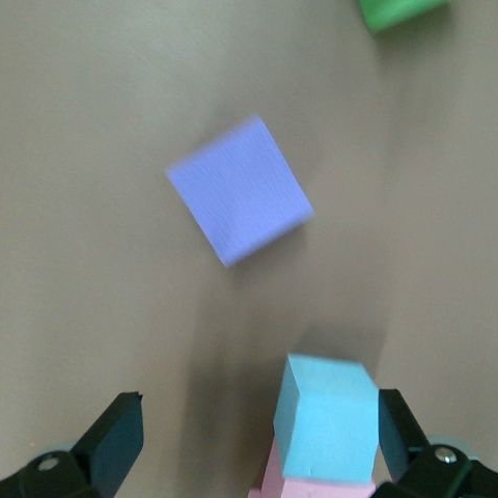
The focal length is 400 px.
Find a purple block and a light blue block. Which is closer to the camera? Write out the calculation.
Purple block: at (239, 189), depth ≈ 23.0 cm
Light blue block: at (327, 412), depth ≈ 25.8 cm
Comparison: 23.0 < 25.8
Closer to the camera: purple block
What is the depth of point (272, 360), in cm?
30.6
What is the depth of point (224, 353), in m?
0.300
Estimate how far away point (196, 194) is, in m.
0.227
